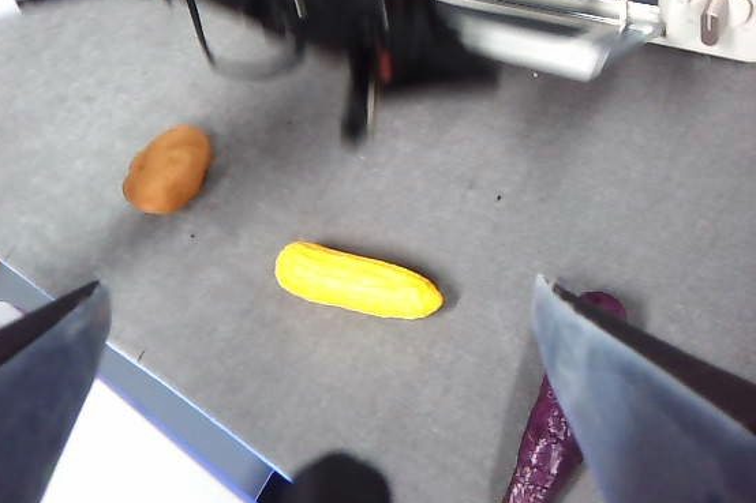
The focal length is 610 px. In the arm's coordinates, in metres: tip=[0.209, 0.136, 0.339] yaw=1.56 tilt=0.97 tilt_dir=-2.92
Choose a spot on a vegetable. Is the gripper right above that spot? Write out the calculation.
Vegetable: pixel (324, 274)
Spot straight below the gripper: (490, 474)
Error right in the picture ≈ -0.100 m
Error up in the picture ≈ 0.134 m
Picture right, in the arm's axes = (cos(yaw), sin(yaw)) = (cos(1.56), sin(1.56)) = (0.011, 1.000)
Picture up, in the arm's axes = (-sin(yaw), cos(yaw)) = (-1.000, 0.011)
Move = error right * picture right + error up * picture up = -0.100 * (0.011, 1.000) + 0.134 * (-1.000, 0.011) = (-0.135, -0.099) m
Goal = tip + move = (0.209, 0.136) + (-0.135, -0.099) = (0.074, 0.037) m
Length of the move = sqrt((-0.135)^2 + (-0.099)^2) = 0.167 m
Lined up (within 0.02 m)? 0.167 >= 0.02, so no
